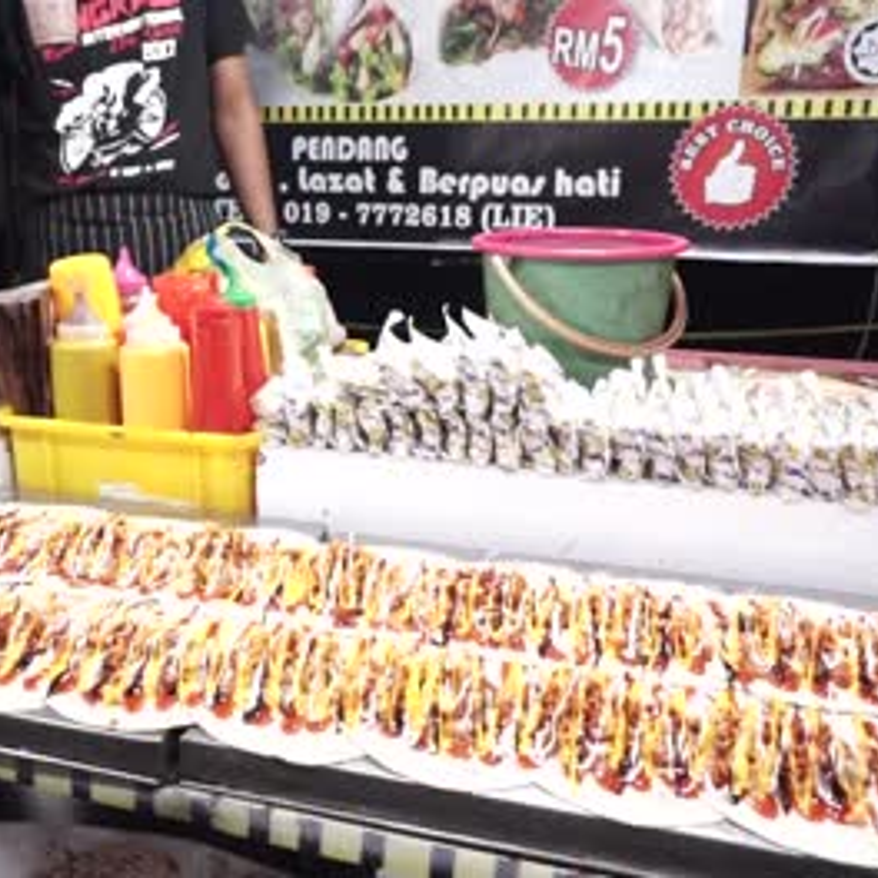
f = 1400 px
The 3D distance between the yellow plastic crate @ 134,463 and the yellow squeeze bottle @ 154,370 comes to thirteen centimetres.
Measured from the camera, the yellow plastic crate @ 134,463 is one hundred seventy-one centimetres away.
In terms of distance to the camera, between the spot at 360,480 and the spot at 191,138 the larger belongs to the spot at 191,138.
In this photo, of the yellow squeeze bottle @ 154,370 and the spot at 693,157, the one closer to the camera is the yellow squeeze bottle @ 154,370.
